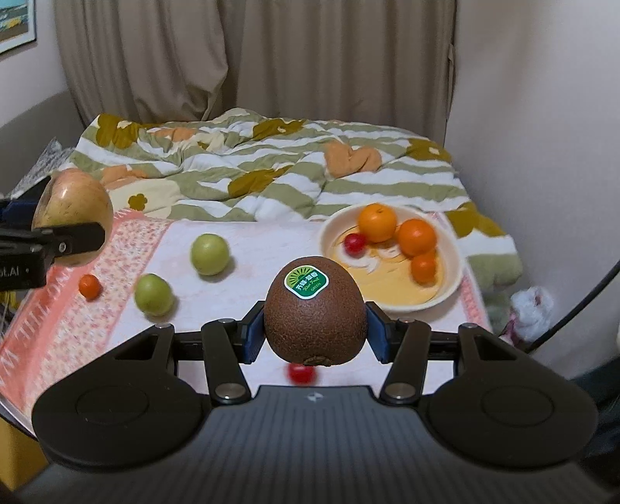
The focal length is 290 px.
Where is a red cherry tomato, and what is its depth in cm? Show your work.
Pixel: (355, 242)
Endpoints: (342, 241), (366, 248)
Size in pixels = √((366 − 342)² + (248 − 241)²) = 25 px
True size ≈ 3.3 cm
Distance = focal length × true size / size in pixels = 290 × 3.3 / 25 = 38.3 cm
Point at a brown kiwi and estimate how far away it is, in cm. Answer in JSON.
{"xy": [315, 310], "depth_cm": 11.4}
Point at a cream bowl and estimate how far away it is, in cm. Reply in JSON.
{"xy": [453, 279], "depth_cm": 33.7}
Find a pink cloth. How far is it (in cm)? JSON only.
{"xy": [116, 248], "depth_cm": 40.6}
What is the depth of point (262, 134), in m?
1.165
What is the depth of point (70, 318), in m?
0.296
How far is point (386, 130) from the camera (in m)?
1.246
